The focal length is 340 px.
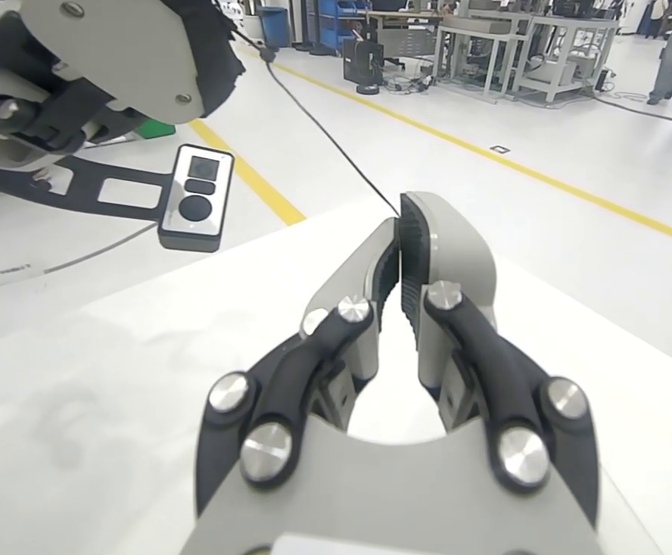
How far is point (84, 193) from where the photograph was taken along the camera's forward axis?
0.23m

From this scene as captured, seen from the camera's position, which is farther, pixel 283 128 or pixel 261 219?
pixel 283 128

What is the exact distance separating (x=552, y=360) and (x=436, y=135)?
96.26 inches

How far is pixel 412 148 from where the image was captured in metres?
2.22

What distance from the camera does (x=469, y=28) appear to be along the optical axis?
2.95 metres

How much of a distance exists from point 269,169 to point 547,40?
319.3cm

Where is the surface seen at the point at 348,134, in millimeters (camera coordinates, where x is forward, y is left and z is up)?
(2398, -98, 1075)

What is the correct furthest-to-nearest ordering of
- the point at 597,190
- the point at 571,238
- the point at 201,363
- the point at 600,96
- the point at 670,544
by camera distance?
1. the point at 600,96
2. the point at 597,190
3. the point at 571,238
4. the point at 201,363
5. the point at 670,544

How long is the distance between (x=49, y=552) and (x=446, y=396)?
28.7 cm

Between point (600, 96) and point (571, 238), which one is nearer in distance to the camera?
point (571, 238)

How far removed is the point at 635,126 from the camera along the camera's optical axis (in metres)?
2.45

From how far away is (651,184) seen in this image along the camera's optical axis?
175.9 cm

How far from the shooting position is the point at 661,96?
2.78m

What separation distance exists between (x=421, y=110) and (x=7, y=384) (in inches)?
123.79

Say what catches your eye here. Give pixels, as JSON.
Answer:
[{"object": "strap", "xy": [343, 154]}]

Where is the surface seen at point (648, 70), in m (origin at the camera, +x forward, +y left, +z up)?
(3.467, -4.225, 2.764)

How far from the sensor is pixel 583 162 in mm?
2018

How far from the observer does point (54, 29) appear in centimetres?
11.2
